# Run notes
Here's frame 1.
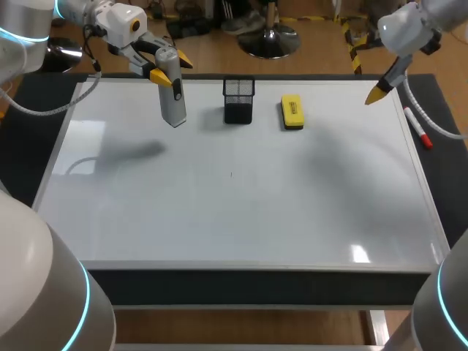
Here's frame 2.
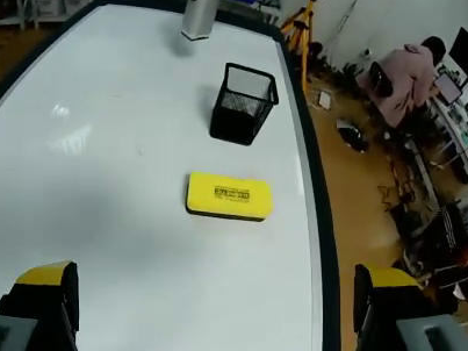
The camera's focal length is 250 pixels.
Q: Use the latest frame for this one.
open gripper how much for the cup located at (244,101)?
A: Best guess: 7.5 centimetres.
